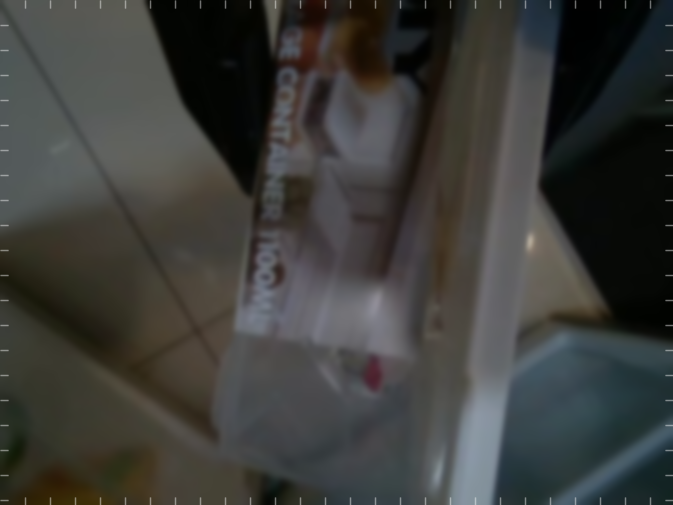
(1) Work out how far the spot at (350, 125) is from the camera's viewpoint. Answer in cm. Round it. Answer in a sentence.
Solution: I'd estimate 8 centimetres.
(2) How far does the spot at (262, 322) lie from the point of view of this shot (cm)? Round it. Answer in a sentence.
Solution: It's roughly 10 centimetres from the lens.
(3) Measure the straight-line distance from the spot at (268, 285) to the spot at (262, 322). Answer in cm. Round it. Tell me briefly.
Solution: approx 1 centimetre
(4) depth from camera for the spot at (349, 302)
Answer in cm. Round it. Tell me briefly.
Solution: Roughly 9 centimetres from the viewpoint.
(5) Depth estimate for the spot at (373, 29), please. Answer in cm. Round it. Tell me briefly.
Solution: Around 8 centimetres.
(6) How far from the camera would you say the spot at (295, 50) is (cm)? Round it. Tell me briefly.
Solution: About 8 centimetres from the camera.
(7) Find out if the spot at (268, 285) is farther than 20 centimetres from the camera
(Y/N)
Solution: N
